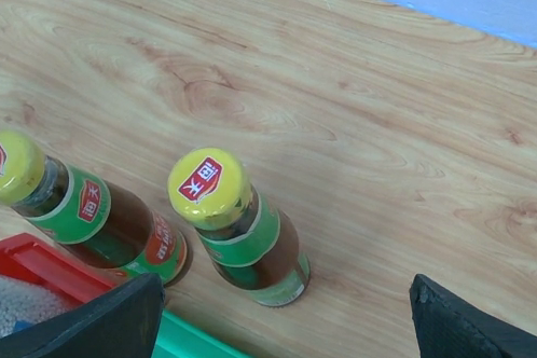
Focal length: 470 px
Query: how far left-right is the brown bottle near (x=248, y=234) relative to the hand
[centimetres]
Result: 1.8 to the left
Query: Estimate the straight-line distance from the gripper tips to the yellow cap near (x=3, y=159). [centimetres]
Result: 14.2
Query: How far does the green label near (x=77, y=218) sit to either side of the jaws (centimetres)?
Result: 11.0 to the left
Query: What forward advance puts the fingertips level with the brown bottle near (x=248, y=234) (centimetres)?
Result: 5.3
Query: gripper pushed 10 centimeters where it points... still short of the green label near (x=77, y=218)?
Result: Nope
